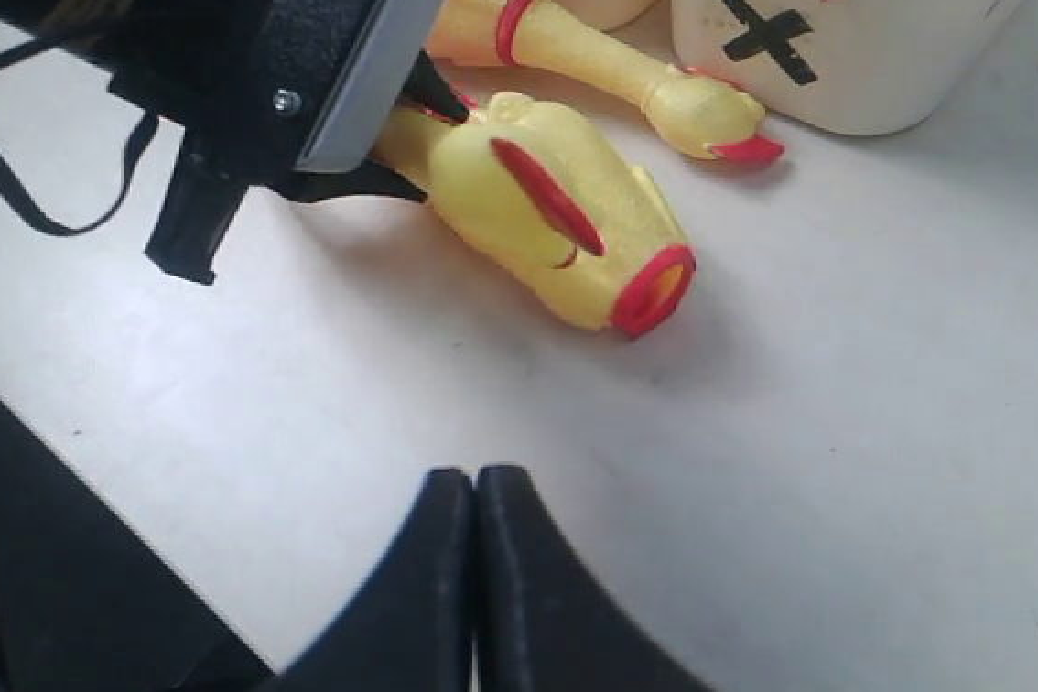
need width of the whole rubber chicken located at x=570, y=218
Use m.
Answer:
Around 0.077 m.
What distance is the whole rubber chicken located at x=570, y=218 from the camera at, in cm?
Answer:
Around 38.2 cm.
